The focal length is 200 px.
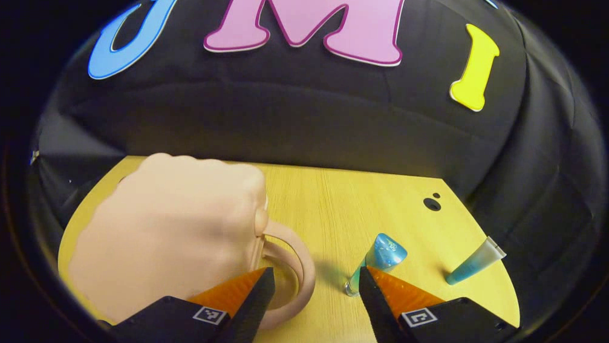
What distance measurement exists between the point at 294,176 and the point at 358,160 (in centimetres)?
17.1

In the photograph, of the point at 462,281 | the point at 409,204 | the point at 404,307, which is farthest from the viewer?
the point at 409,204

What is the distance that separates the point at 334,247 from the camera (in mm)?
319

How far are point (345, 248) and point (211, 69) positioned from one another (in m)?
0.46

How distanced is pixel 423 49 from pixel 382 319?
0.46m

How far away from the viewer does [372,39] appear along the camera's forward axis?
25.5 cm

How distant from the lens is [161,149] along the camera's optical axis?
18.17 inches

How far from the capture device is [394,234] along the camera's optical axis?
349 millimetres

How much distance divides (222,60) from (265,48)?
0.272ft

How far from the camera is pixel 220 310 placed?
0.225 feet

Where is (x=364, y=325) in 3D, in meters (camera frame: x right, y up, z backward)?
(0.078, -0.247, -0.182)

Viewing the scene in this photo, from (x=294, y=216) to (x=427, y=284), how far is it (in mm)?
302

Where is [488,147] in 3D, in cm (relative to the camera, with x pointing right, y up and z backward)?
(60.0, 10.5, -42.1)

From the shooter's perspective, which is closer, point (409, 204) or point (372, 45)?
point (372, 45)

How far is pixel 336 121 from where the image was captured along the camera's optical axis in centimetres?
40.2

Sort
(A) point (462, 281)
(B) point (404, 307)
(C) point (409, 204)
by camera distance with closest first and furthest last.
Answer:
(B) point (404, 307) → (A) point (462, 281) → (C) point (409, 204)

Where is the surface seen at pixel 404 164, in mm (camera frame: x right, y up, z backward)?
(277, 27, -498)

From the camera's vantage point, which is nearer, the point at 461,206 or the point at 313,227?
the point at 313,227

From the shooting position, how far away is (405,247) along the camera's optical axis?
31.7 centimetres

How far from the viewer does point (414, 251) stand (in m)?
0.31

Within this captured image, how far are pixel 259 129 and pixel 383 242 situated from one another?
358 millimetres

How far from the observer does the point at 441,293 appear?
21.4 cm

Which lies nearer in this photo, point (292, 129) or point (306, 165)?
point (292, 129)
